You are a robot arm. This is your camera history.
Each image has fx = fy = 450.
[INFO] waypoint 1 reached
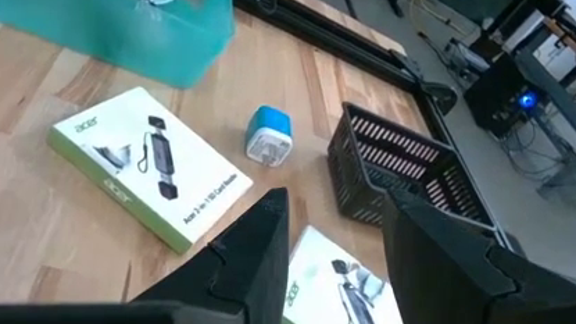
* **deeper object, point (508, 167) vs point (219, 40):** point (508, 167)
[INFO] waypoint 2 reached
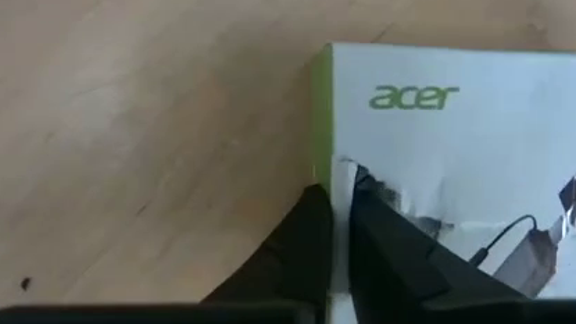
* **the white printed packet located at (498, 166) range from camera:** 9 cm
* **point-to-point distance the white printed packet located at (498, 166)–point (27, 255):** 10 cm
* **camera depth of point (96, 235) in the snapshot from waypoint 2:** 9 cm
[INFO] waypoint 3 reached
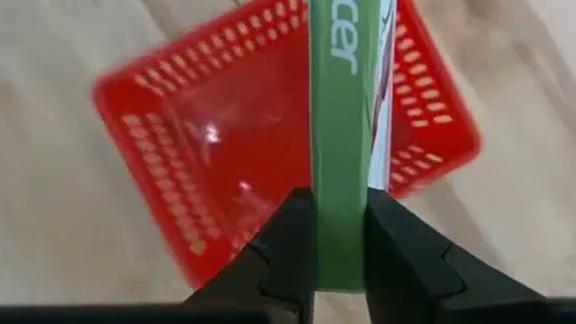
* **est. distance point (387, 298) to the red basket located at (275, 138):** 18 cm
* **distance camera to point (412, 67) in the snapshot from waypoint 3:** 23 cm
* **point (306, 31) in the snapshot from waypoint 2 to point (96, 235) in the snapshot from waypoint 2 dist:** 6 cm
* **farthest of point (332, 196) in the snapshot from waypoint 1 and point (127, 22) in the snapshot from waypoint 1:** point (332, 196) in the snapshot from waypoint 1
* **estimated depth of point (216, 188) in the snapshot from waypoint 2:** 9 cm
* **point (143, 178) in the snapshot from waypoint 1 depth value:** 29 cm
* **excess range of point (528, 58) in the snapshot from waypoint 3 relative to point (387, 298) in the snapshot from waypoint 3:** 19 cm
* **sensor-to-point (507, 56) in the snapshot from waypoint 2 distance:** 9 cm
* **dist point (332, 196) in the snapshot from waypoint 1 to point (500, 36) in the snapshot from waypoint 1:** 446 cm
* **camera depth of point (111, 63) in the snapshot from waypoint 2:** 9 cm
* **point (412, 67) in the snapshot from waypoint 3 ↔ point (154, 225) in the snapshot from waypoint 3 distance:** 17 cm
